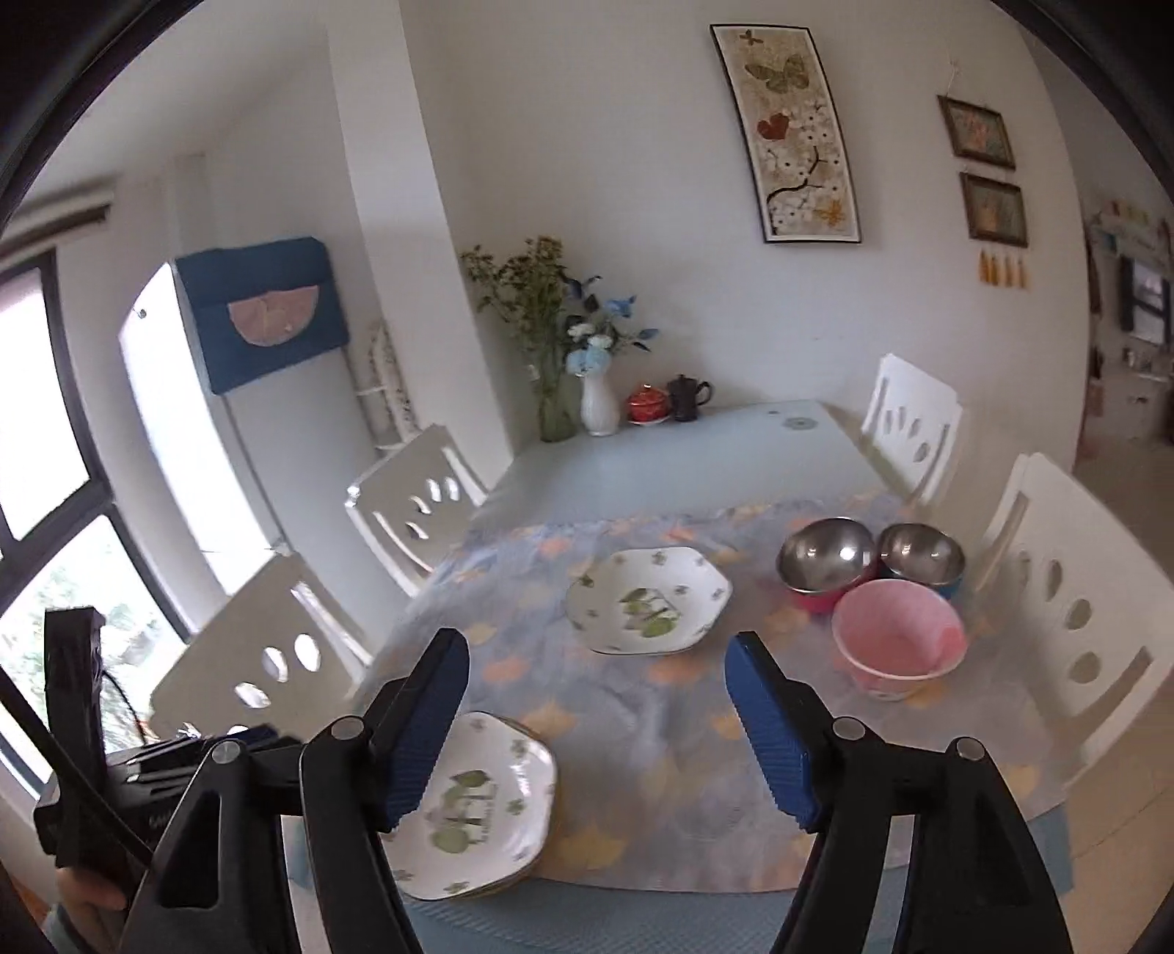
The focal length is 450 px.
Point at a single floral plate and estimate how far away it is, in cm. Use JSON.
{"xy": [650, 599], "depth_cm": 56.3}
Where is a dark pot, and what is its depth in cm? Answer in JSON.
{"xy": [686, 396], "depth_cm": 107.7}
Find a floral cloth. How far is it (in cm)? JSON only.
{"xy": [660, 734], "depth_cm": 39.2}
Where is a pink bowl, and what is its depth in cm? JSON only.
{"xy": [899, 638], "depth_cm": 39.0}
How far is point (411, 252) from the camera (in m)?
0.874
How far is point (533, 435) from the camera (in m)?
1.199
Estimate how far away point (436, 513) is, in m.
0.911
